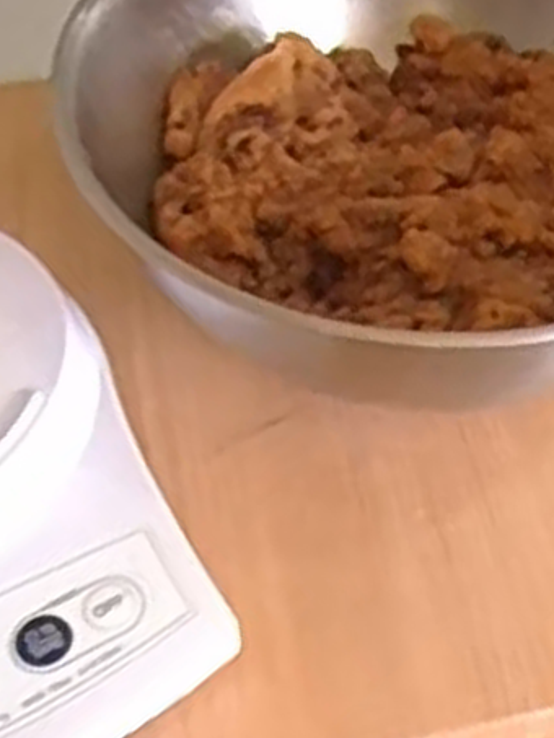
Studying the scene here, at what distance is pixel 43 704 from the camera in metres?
0.327

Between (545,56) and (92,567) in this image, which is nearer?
(92,567)

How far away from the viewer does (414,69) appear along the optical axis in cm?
45.9

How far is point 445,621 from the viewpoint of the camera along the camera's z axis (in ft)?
1.175

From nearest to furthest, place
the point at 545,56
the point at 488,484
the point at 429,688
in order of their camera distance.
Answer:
the point at 429,688 < the point at 488,484 < the point at 545,56

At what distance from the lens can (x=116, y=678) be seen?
33.0 cm

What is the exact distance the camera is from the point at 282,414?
0.405m

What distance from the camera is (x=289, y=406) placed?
406mm

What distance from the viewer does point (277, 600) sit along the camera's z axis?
0.366 m

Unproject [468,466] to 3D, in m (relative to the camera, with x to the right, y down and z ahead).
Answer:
(0.058, 0.030, 0.385)

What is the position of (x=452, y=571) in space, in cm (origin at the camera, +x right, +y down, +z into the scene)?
(5.1, 5.9, 36.9)

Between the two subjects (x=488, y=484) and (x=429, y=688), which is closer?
(x=429, y=688)

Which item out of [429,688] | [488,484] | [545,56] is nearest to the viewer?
[429,688]

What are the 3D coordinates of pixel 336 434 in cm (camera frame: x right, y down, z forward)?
(1.9, 2.0, 39.7)

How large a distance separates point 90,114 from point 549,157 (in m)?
0.150

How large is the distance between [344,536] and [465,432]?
5.0 cm

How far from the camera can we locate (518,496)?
1.247 feet

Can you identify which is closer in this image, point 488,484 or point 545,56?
point 488,484

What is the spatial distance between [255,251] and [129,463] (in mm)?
81

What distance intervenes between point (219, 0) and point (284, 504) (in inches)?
6.96

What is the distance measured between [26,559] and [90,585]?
19 millimetres

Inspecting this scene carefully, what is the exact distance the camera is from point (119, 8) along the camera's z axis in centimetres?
41.5
